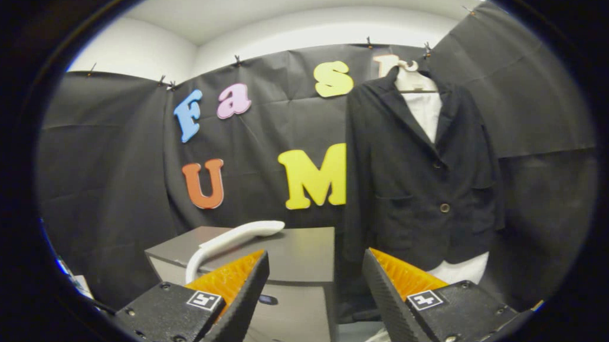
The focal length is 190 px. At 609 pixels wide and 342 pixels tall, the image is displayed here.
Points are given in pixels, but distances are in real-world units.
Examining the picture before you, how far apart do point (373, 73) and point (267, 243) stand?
3.261 ft

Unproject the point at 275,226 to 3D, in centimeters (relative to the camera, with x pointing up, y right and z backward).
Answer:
(-17.8, -8.5, -51.4)

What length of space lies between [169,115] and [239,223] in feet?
3.075

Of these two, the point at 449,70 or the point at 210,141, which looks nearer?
the point at 449,70

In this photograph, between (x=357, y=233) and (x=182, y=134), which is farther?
(x=182, y=134)

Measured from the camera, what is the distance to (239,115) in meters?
0.942

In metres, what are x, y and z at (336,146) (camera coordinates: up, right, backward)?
(0.129, 0.146, -0.857)

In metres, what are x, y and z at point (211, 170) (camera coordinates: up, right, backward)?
(0.011, -0.527, -0.987)

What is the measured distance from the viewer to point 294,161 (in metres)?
0.899

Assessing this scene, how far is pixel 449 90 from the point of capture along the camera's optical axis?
0.392 m

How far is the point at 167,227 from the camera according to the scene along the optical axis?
88.7 cm

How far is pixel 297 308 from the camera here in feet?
0.894

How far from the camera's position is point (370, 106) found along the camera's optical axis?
18.40 inches

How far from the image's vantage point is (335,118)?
2.852 feet

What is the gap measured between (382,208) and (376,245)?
0.140 meters

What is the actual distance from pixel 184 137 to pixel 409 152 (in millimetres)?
1165

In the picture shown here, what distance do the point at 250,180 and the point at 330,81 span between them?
2.341 ft

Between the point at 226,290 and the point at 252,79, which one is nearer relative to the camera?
the point at 226,290

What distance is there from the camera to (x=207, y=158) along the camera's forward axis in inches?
38.71

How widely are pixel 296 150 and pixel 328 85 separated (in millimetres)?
414

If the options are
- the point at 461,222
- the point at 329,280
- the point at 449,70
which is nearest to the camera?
the point at 329,280

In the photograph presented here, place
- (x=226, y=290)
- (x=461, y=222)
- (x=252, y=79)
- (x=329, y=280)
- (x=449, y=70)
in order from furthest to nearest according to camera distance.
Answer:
1. (x=252, y=79)
2. (x=449, y=70)
3. (x=461, y=222)
4. (x=329, y=280)
5. (x=226, y=290)

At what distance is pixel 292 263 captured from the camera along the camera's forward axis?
1.167 ft
